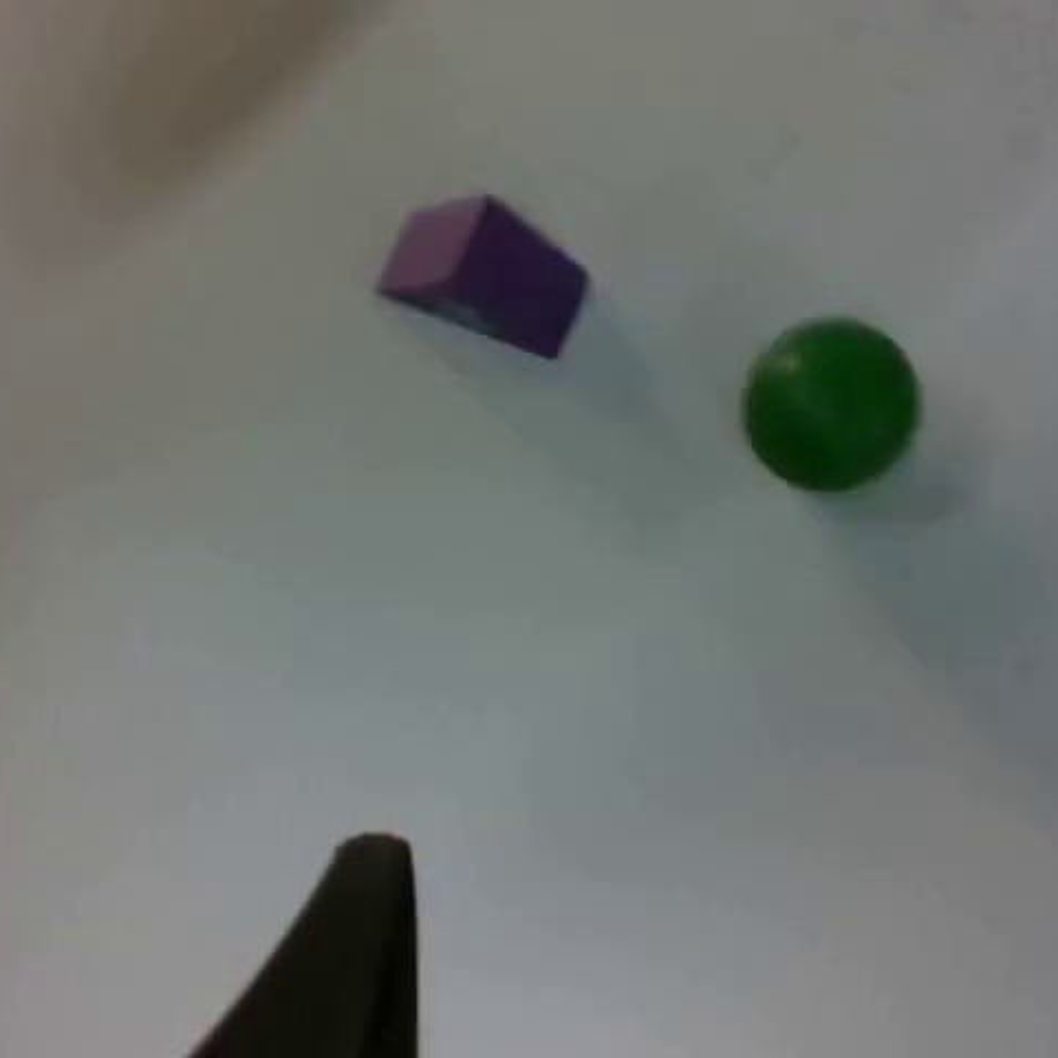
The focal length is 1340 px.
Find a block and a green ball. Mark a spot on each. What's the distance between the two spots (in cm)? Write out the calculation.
Block: at (472, 265), depth ~ 36.1 cm
Green ball: at (834, 386), depth ~ 33.9 cm
Difference across the image ~ 9.8 cm
Depth difference = 36.1 - 33.9 = 2.2 cm
Total distance = sqrt(difference across the image**2 + depth difference**2) = sqrt(9.8**2 + 2.2**2) = 10.0 cm
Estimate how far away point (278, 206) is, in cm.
40.8
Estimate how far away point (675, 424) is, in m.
0.380
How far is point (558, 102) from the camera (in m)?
0.409
